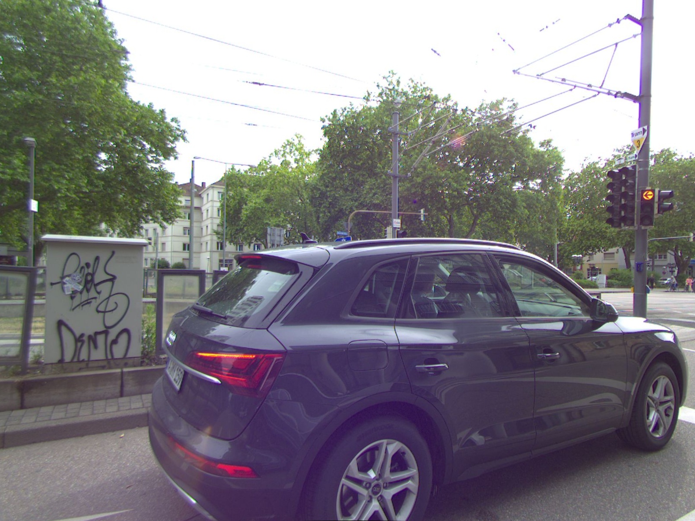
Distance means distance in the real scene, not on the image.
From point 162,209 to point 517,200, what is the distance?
29.3 metres

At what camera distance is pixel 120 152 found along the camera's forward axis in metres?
30.7

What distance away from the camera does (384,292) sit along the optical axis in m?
2.43

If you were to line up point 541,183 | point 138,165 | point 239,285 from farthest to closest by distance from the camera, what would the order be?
point 541,183 → point 138,165 → point 239,285

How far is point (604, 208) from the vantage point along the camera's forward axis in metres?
10.2

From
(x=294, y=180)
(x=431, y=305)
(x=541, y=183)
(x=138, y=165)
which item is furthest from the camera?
(x=294, y=180)

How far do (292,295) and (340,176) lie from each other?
1766 inches

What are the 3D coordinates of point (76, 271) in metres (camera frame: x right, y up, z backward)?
(-2.56, -0.10, -4.09)

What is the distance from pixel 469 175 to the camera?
36.3m

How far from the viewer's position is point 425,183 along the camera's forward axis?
35827 mm

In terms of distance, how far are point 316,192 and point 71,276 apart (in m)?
43.0

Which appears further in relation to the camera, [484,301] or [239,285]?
[239,285]

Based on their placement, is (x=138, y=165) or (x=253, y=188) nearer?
(x=138, y=165)

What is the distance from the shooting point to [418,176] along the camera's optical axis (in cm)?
3548

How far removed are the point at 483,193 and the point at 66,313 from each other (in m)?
36.1

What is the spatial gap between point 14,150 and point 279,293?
92.5 feet

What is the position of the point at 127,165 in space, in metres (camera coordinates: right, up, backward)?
(-15.49, 6.43, -30.57)

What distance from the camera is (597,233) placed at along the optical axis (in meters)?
71.1

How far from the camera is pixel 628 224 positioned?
9.75 meters

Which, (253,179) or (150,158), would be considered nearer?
(150,158)

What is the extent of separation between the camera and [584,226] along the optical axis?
70.7 m

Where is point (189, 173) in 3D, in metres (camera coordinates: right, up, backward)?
(-11.54, 6.06, -31.50)

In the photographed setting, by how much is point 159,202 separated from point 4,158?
33.2 feet
